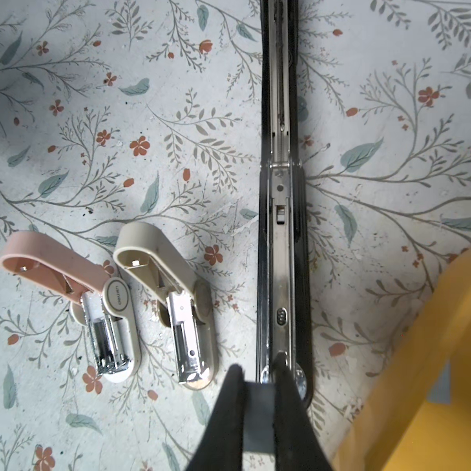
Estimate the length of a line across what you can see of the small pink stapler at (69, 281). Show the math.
Physical size ≈ 10.5 cm
Endpoints: (23, 231), (140, 359)
Apparent size = √((140 - 23)² + (359 - 231)²) = 173 px
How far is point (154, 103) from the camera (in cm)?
21.8
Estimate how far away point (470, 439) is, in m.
0.148
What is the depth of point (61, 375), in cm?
19.9
